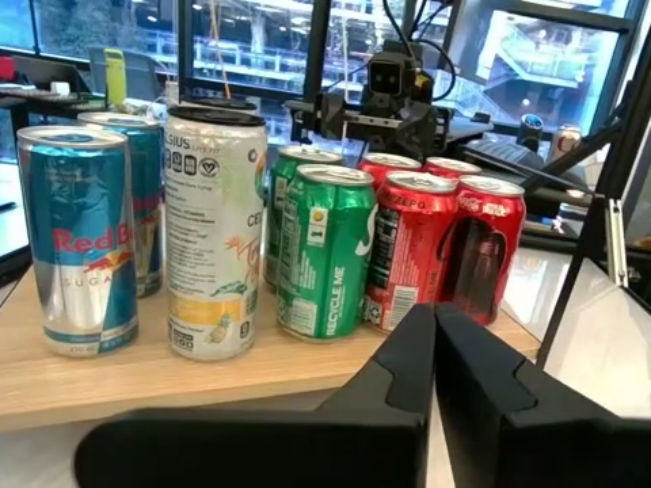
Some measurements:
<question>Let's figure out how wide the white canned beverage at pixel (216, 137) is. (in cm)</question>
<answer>5.3</answer>
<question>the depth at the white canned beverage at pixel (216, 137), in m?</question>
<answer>0.231</answer>
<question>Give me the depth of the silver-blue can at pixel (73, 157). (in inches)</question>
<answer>8.9</answer>
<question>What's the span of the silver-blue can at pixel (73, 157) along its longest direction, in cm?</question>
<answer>13.5</answer>
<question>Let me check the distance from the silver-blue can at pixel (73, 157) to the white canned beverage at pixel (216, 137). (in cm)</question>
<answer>7.3</answer>
